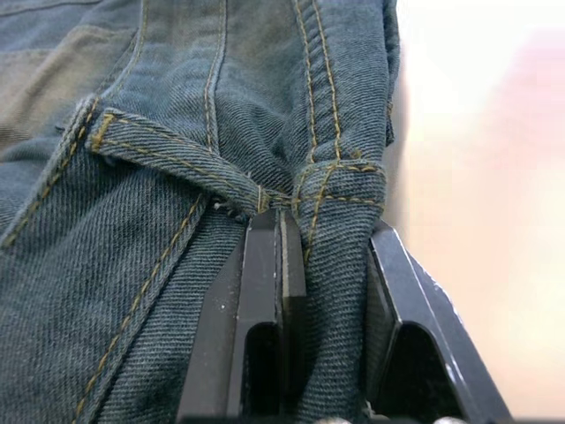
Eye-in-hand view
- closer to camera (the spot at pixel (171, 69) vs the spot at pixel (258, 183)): spot at pixel (258, 183)
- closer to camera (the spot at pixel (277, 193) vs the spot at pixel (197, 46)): spot at pixel (277, 193)
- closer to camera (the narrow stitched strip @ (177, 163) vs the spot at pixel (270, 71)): narrow stitched strip @ (177, 163)
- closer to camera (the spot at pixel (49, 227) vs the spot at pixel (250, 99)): spot at pixel (49, 227)
